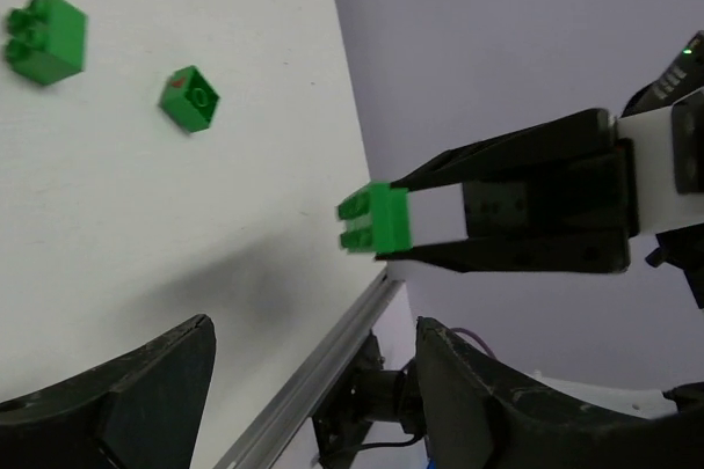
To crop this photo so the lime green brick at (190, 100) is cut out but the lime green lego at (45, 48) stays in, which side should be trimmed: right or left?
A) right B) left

A) right

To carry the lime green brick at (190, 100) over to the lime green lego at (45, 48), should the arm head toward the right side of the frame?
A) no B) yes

A) no

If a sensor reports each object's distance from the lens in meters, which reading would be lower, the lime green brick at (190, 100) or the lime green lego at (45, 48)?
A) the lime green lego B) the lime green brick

A) the lime green lego

